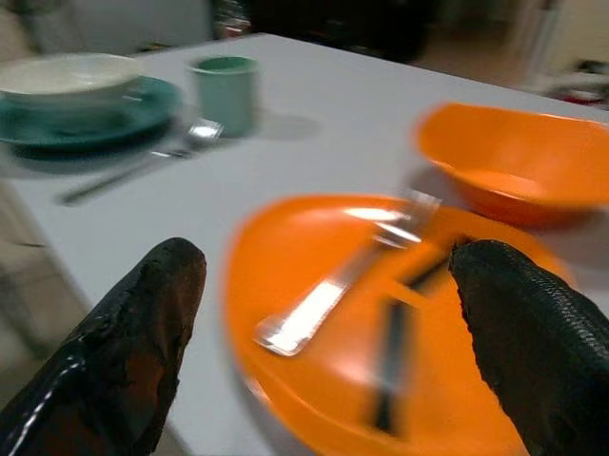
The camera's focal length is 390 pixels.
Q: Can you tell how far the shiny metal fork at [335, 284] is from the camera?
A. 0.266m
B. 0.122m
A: A
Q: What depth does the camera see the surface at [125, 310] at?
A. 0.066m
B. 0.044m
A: A
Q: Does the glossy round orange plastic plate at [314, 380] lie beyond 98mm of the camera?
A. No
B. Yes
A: B
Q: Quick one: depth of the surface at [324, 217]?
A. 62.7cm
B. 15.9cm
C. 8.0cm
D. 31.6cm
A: D
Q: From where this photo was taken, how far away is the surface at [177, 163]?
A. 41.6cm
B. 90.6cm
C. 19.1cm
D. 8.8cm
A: A
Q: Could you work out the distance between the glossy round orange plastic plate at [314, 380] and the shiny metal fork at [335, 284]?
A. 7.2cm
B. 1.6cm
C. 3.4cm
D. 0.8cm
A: A
